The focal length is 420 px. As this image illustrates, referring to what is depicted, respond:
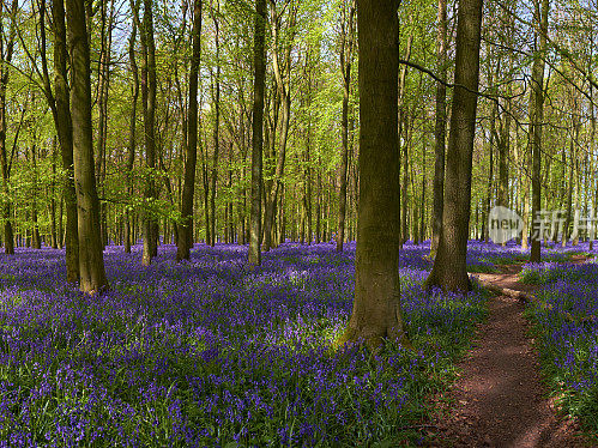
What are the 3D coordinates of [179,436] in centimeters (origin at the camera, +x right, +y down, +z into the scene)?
(-85, 151, 293)

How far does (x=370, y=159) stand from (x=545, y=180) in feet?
119

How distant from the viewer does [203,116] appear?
99.3 ft

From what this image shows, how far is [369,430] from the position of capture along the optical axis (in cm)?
368

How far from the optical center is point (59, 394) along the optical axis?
139 inches

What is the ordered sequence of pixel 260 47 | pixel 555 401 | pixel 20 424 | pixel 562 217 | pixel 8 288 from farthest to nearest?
1. pixel 562 217
2. pixel 260 47
3. pixel 8 288
4. pixel 555 401
5. pixel 20 424

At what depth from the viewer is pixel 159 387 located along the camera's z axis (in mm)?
3622

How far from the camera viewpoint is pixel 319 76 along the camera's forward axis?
25.7 m

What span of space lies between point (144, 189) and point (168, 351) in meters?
8.76

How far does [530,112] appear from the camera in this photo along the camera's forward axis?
64.6 ft

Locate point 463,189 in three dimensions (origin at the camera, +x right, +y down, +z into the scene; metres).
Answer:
(3.40, -0.72, 8.99)

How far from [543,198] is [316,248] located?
3141 cm

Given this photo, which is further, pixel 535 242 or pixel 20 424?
pixel 535 242

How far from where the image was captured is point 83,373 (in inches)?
148

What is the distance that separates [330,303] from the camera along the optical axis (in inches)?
288

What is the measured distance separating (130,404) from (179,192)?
70.3 ft

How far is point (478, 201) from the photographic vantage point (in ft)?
171

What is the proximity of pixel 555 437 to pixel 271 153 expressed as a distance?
1931 cm

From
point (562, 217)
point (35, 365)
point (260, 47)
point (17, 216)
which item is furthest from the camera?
point (562, 217)

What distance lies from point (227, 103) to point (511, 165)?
982 inches

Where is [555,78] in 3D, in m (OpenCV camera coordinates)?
(14.22, -8.13, 24.31)

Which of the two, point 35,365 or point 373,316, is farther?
point 373,316

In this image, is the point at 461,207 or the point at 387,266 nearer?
the point at 387,266
